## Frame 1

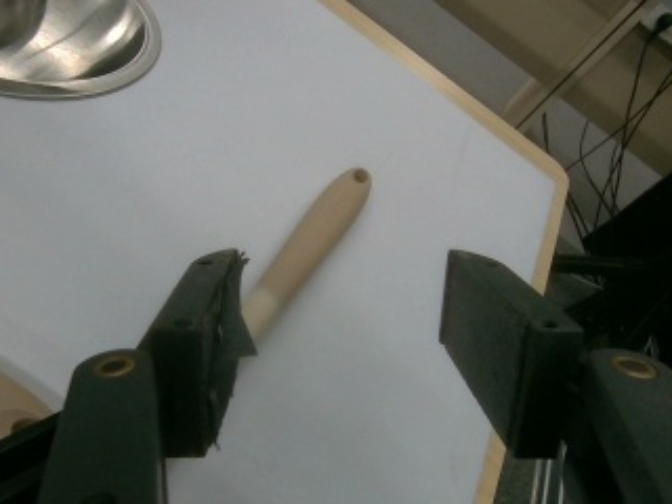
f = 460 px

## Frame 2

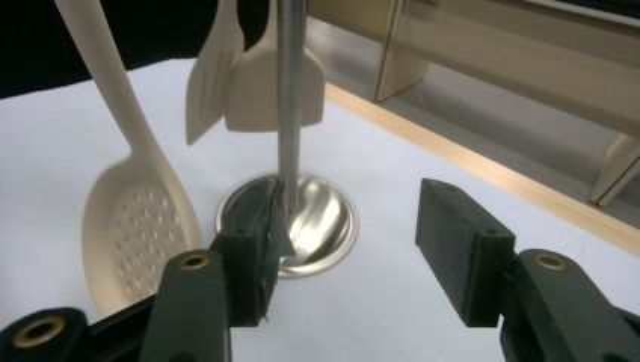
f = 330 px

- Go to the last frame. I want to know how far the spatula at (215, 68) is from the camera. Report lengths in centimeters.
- 24.2 cm
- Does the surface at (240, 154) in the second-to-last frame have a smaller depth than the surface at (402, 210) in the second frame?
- yes
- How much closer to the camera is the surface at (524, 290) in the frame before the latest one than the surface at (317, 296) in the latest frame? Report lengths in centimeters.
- 20.0 cm
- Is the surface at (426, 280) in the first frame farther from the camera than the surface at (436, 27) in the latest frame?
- no
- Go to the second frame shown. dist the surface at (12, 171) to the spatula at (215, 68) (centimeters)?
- 29.0 cm
